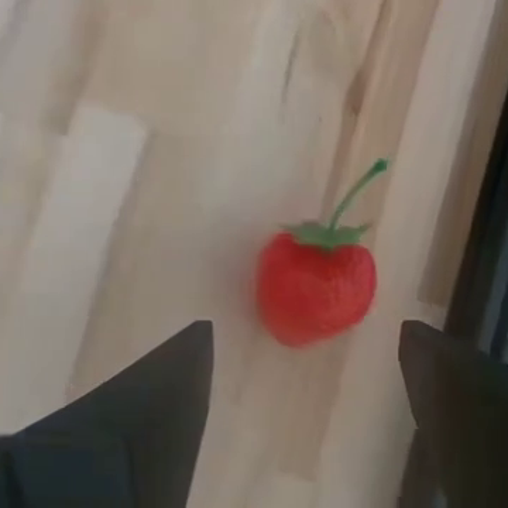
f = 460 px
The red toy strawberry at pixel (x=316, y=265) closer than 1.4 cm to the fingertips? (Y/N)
N.
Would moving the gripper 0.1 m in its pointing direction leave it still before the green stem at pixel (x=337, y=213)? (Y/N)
N.
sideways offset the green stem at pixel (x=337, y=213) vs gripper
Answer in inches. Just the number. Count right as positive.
0.5
